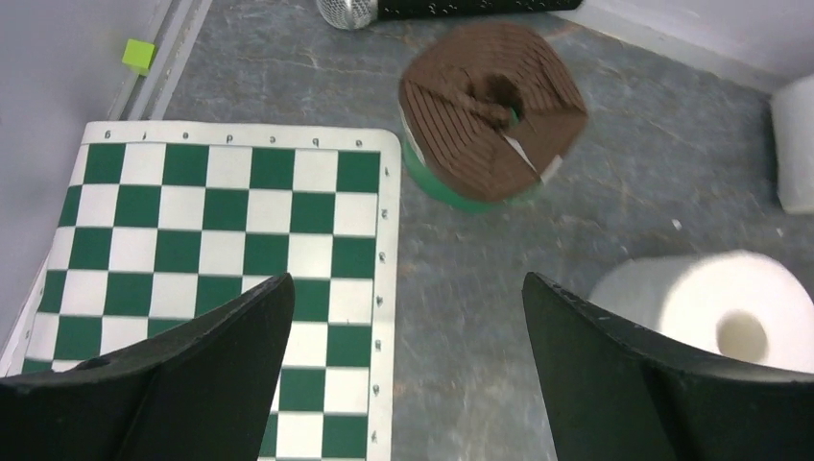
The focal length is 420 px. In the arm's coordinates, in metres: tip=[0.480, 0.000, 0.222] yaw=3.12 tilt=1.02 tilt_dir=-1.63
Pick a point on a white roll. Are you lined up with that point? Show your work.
White roll: at (792, 100)
Spot straight below the gripper: (397, 287)
Error right in the image ≈ 0.325 m
Error up in the image ≈ 0.151 m
Image right, in the arm's axes = (cos(yaw), sin(yaw)) = (cos(3.12), sin(3.12)) = (-1.000, 0.022)
Image up, in the arm's axes = (-sin(yaw), cos(yaw)) = (-0.022, -1.000)
Move = error right · image right + error up · image up = 0.325 · (-1.000, 0.022) + 0.151 · (-0.022, -1.000) = (-0.328, -0.144) m
Target = tip + move = (0.480, 0.000) + (-0.328, -0.144) = (0.152, -0.144) m
Length of the move = √((-0.328)² + (-0.144)²) = 0.358 m
Lined up (within 0.02 m)? 0.358 ≥ 0.02, so no
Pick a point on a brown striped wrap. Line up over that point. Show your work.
Brown striped wrap: at (490, 72)
Spot straight below the gripper: (397, 287)
Error right in the image ≈ 0.056 m
Error up in the image ≈ 0.133 m
Image right, in the arm's axes = (cos(yaw), sin(yaw)) = (cos(3.12), sin(3.12)) = (-1.000, 0.022)
Image up, in the arm's axes = (-sin(yaw), cos(yaw)) = (-0.022, -1.000)
Move = error right · image right + error up · image up = 0.056 · (-1.000, 0.022) + 0.133 · (-0.022, -1.000) = (-0.059, -0.132) m
Target = tip + move = (0.480, 0.000) + (-0.059, -0.132) = (0.421, -0.132) m
Length of the move = √((-0.059)² + (-0.132)²) = 0.145 m
Lined up already (within 0.02 m)? 0.145 ≥ 0.02, so no
